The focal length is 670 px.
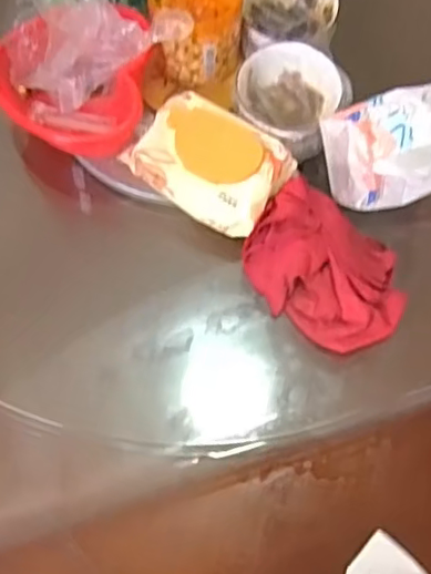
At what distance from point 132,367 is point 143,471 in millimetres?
101

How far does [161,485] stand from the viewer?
2.096 ft

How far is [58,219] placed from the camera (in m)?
0.862

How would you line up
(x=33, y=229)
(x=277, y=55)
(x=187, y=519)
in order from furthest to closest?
(x=33, y=229), (x=277, y=55), (x=187, y=519)

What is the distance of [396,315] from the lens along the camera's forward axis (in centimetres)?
67.2

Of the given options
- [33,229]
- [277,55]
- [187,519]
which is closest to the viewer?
[187,519]

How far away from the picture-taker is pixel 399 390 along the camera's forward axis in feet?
2.225

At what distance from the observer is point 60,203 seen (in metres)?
0.866

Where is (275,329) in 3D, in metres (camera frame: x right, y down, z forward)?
(0.061, 0.045, 0.694)

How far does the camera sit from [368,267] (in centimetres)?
66.8

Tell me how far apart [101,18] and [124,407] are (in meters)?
0.401

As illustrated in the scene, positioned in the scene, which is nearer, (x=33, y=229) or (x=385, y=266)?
(x=385, y=266)

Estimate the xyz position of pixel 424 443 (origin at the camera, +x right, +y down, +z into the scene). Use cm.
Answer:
(20.8, 15.6, 66.7)

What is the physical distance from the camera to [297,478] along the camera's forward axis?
65.2 centimetres

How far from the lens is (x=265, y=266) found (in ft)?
2.270

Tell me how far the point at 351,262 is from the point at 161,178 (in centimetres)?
20.7

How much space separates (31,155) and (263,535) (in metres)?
0.535

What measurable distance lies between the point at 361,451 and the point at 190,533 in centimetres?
18.7

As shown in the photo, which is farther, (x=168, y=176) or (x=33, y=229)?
(x=33, y=229)

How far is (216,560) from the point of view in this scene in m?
0.626

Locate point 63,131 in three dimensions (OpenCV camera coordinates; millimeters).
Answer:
(-168, -171, 751)

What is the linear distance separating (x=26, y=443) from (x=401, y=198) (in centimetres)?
44.1
